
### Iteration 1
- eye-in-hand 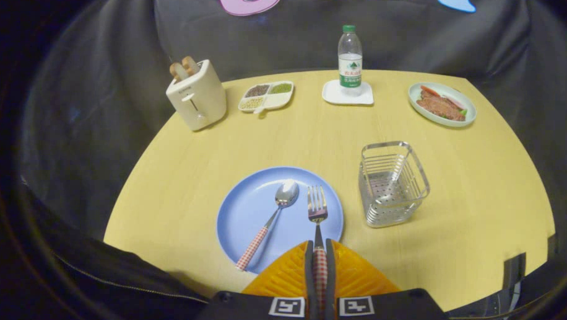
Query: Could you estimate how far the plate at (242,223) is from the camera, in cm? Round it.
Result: approx. 33 cm
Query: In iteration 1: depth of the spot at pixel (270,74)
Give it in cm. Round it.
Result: approx. 73 cm
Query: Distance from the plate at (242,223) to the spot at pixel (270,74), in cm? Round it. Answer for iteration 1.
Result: approx. 64 cm

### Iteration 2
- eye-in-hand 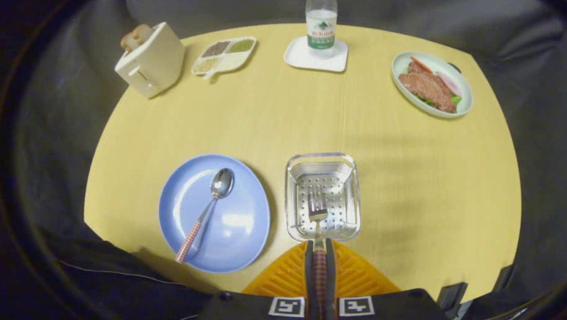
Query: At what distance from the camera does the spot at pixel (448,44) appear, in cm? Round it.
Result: approx. 38 cm
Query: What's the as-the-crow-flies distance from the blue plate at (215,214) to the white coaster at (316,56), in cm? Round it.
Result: approx. 40 cm
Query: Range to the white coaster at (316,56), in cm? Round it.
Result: approx. 38 cm
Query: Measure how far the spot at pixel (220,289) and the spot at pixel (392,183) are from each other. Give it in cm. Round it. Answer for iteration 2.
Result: approx. 35 cm
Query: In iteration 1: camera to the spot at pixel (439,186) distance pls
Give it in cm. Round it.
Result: approx. 28 cm
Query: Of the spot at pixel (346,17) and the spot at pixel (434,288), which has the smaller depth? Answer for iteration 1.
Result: the spot at pixel (434,288)
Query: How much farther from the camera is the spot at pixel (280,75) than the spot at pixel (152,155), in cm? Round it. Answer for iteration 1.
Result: approx. 16 cm
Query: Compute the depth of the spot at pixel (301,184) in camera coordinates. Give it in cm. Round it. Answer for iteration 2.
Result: approx. 29 cm
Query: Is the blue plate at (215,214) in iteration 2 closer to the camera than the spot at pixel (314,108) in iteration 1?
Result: yes
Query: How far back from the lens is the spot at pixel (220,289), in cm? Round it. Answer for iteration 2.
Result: approx. 26 cm
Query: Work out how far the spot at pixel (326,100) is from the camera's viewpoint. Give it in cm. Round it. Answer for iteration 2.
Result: approx. 35 cm
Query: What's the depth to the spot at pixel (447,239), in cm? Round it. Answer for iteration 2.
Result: approx. 22 cm
